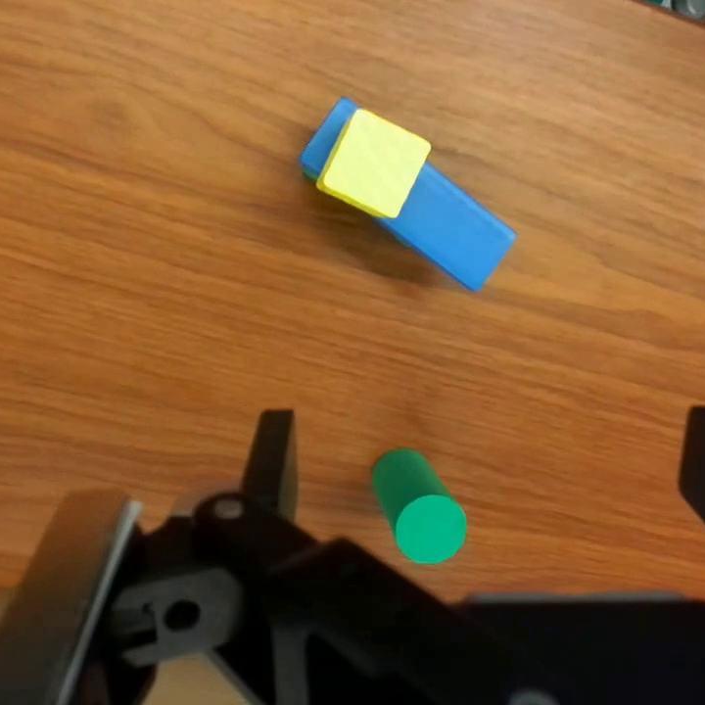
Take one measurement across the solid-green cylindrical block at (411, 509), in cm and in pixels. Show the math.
Actual size: about 2.8 cm
Edges: (390, 525), (444, 486)
Apparent size = sqrt((444 - 390)^2 + (525 - 486)^2) = 67 px
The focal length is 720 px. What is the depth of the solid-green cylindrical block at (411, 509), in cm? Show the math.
Depth = focal length * actual size / apparent size = 720 * 2.8 / 67 = 30.1 cm
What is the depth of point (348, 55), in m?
0.318
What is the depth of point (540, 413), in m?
0.362
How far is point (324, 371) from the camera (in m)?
0.343
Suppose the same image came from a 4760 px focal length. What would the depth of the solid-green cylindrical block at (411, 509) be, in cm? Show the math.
Depth = focal length * actual size / apparent size = 4760 * 2.8 / 67 = 198.9 cm
